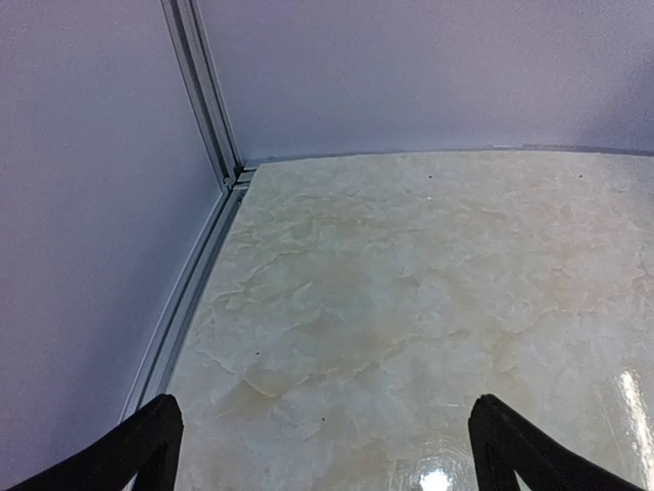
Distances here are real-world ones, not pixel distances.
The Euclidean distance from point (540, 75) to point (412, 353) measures 368 millimeters.
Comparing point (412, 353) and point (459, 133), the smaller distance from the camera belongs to point (412, 353).
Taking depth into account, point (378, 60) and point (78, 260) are 361 millimeters apart.
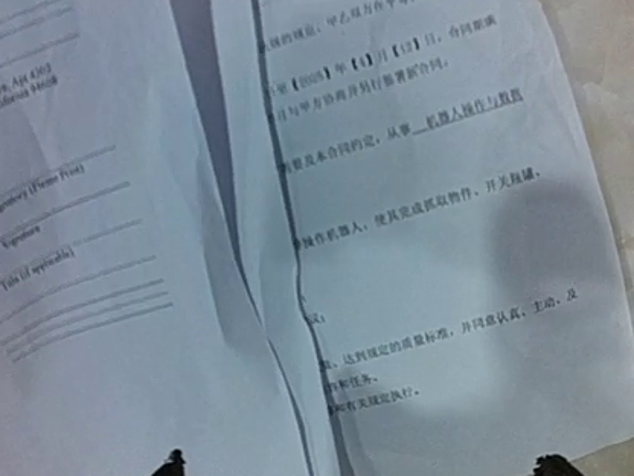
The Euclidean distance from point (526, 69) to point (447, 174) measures 46 millimeters.
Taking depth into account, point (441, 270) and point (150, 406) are 126 millimeters apart.
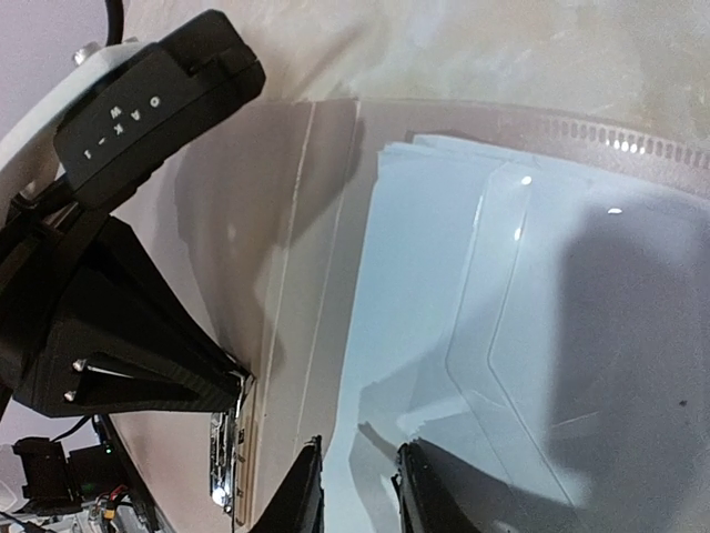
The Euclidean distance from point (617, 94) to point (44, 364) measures 165 millimeters.
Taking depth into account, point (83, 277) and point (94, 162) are 43 millimeters apart.
